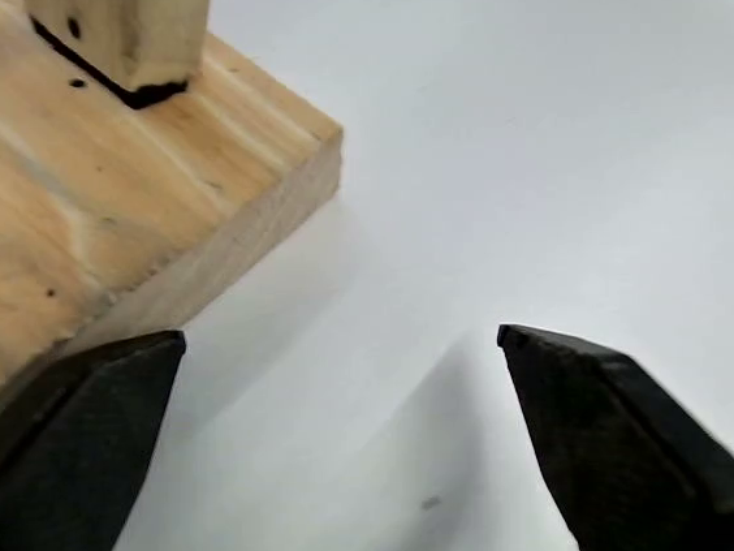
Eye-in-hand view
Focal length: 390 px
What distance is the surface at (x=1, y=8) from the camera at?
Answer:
11.5 cm
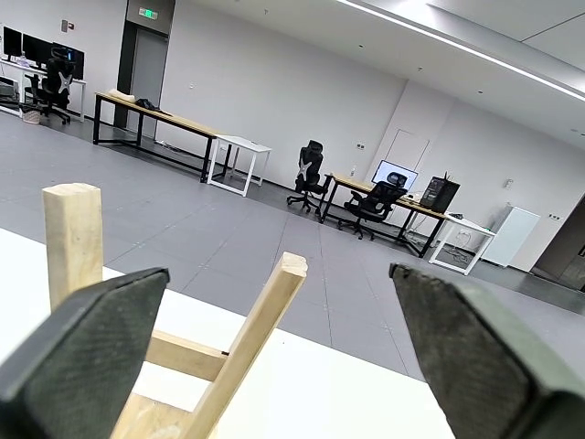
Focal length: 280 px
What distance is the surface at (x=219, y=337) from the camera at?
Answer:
38.3 cm
